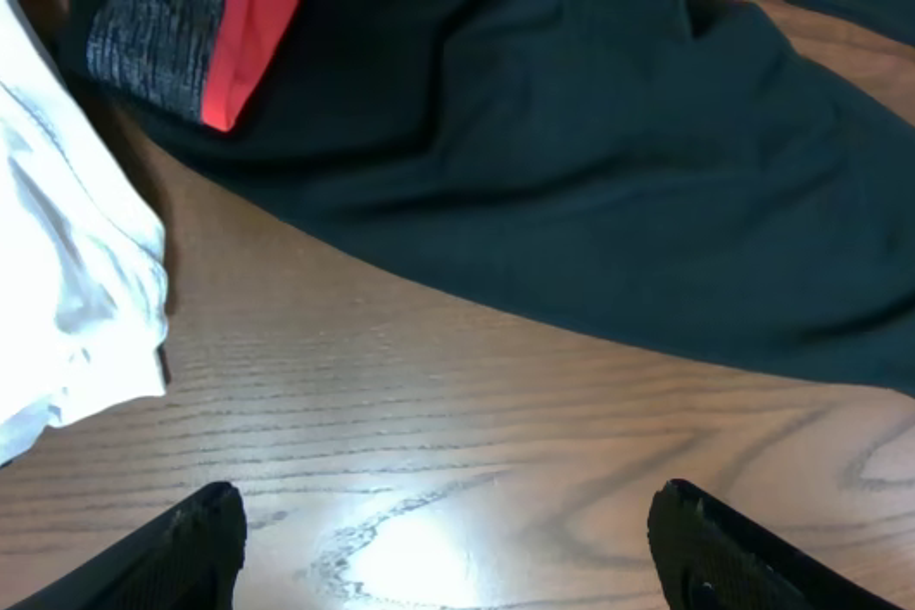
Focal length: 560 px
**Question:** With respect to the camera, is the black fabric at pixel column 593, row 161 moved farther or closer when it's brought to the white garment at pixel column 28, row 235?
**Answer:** closer

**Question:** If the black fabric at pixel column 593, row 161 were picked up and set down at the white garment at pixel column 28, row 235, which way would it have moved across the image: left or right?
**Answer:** left

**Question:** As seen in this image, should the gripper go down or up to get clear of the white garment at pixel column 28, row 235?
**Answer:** down

